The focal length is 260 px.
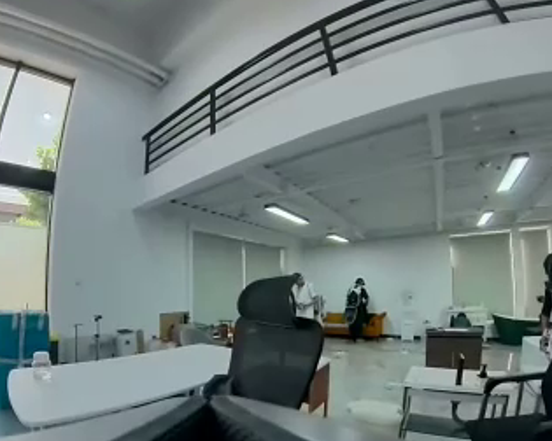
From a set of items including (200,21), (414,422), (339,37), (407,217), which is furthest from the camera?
(407,217)

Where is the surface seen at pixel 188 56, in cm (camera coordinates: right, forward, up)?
(-127.6, 384.0, 268.0)

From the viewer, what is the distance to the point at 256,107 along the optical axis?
9.463 feet

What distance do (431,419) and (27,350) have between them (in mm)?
3346

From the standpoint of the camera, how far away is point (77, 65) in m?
3.15

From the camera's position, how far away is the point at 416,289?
588.4 cm

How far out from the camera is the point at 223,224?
525.4 cm

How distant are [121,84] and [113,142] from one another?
114.6cm

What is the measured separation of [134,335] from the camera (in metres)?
2.77

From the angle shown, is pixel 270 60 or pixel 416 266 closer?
pixel 270 60

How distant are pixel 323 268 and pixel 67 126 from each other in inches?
227.17

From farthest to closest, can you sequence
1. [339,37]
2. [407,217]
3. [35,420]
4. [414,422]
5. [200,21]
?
[407,217] > [200,21] > [339,37] > [414,422] > [35,420]

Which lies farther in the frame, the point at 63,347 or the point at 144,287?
the point at 144,287

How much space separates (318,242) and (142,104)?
4781 millimetres

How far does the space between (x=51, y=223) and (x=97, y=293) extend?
1151 mm

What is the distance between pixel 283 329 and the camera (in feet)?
2.75

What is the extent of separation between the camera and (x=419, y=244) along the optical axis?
19.757 feet

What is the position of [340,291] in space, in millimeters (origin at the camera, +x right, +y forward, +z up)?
(1537, 6041, -1603)

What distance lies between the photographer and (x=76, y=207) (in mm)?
2955

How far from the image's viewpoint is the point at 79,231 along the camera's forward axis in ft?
9.64

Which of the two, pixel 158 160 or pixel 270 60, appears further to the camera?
pixel 158 160

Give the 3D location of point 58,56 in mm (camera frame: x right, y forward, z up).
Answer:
(-3035, 2881, 2634)

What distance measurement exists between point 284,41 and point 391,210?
359.6cm
